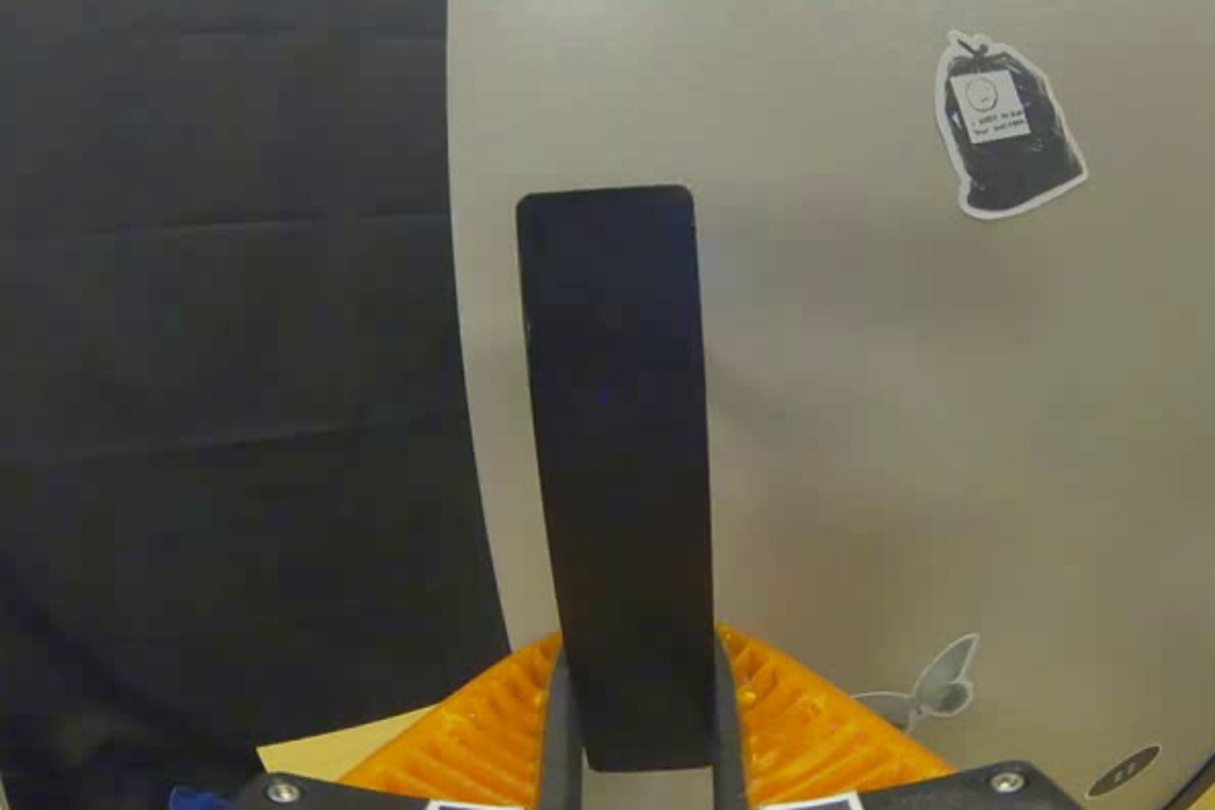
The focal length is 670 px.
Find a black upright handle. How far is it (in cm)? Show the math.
Location: (614, 403)
Edge pixels: (541, 486), (708, 475)
Span in the image = √((708 - 541)² + (486 - 475)²) = 167 px
Physical span ≈ 3.0 cm
Distance = focal length × physical span / span in the image = 670 × 3.0 / 167 = 12.0 cm
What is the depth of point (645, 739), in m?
0.123
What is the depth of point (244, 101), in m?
0.800
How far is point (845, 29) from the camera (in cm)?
14.4
